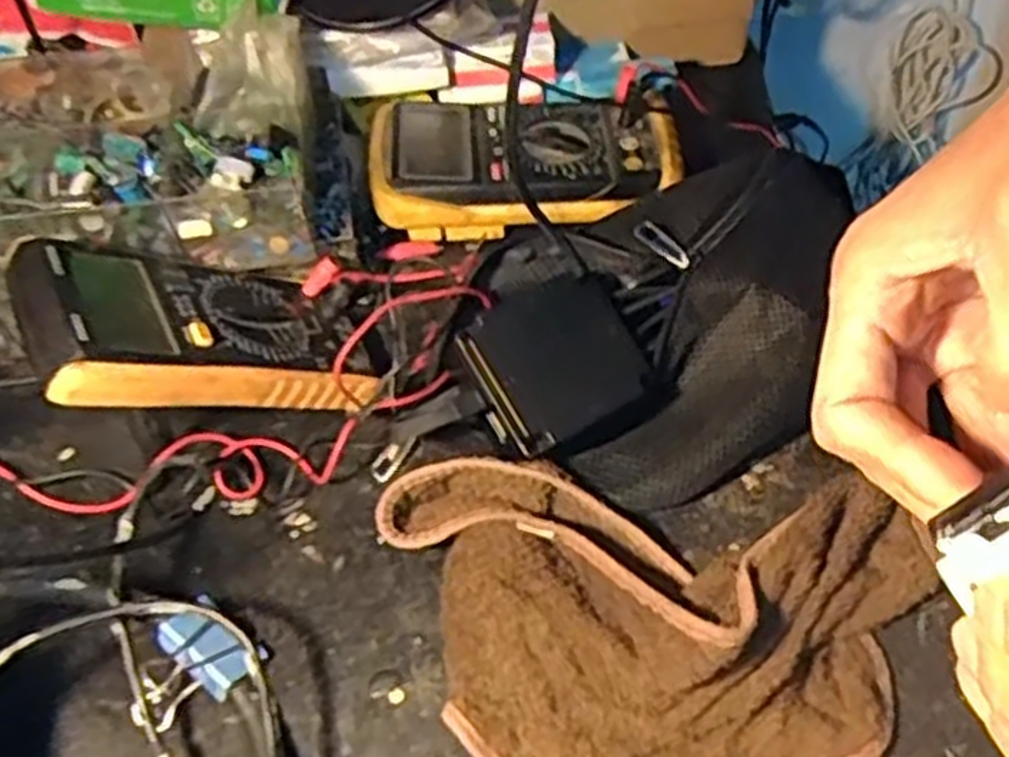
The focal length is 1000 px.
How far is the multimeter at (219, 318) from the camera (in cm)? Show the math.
Edges: (9, 298), (388, 364)
True size ≈ 18.5 cm
Size in pixels = sqrt((388 - 9)^2 + (364 - 298)^2) = 385 px
Distance = focal length * true size / size in pixels = 1000 * 18.5 / 385 = 48.1 cm
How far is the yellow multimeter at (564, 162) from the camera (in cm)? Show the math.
Edges: (366, 170), (684, 170)
True size ≈ 19.6 cm
Size in pixels = 684 - 366 = 318 px
Distance = focal length * true size / size in pixels = 1000 * 19.6 / 318 = 61.6 cm
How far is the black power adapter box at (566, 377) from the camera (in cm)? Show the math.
Edges: (528, 285), (594, 444)
True size ≈ 8.5 cm
Size in pixels = sqrt((594 - 528)^2 + (444 - 285)^2) = 172 px
Distance = focal length * true size / size in pixels = 1000 * 8.5 / 172 = 49.4 cm
